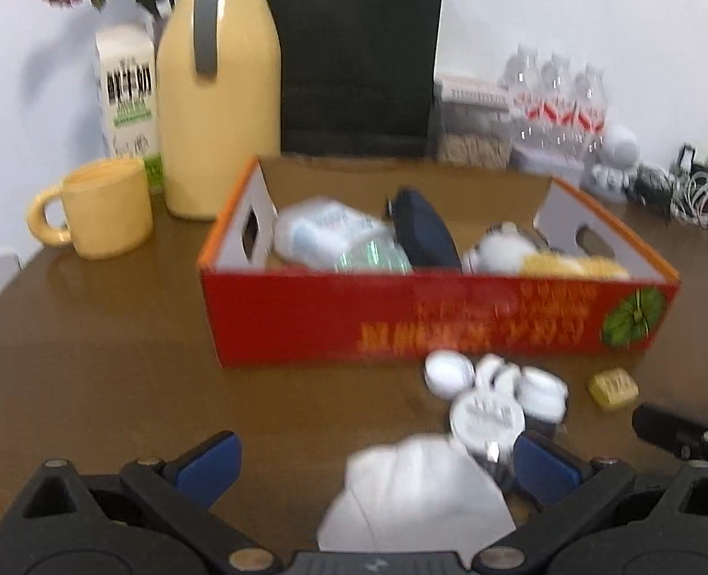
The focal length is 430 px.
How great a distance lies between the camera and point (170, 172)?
425 mm

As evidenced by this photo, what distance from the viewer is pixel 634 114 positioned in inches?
24.54

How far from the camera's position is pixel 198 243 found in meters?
0.40

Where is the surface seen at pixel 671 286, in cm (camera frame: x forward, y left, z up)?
(24.6, -22.6, 0.6)

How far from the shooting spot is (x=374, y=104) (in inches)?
20.64

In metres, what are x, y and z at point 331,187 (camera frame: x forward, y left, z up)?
(0.428, 0.023, 0.102)

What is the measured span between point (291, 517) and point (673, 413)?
0.17 metres

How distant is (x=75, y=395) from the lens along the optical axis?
22.5cm

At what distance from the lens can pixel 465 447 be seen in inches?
7.94

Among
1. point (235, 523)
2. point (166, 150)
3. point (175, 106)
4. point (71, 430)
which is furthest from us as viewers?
point (166, 150)

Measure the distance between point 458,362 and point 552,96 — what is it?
54.2 cm

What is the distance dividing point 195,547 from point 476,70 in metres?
0.70

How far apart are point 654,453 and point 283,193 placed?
39.3cm

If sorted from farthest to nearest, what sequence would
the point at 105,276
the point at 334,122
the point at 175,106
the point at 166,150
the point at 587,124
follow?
the point at 587,124 → the point at 334,122 → the point at 166,150 → the point at 175,106 → the point at 105,276

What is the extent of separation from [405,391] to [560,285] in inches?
4.49

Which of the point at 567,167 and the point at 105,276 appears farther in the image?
the point at 567,167

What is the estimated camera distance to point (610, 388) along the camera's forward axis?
0.23m

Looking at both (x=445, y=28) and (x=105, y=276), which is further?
(x=445, y=28)

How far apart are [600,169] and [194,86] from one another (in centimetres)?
65.0

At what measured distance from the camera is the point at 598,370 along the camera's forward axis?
267 mm

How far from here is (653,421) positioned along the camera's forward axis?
0.475 feet

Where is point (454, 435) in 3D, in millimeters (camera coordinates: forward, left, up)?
(209, -52, -77)

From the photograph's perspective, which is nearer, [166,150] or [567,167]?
[166,150]
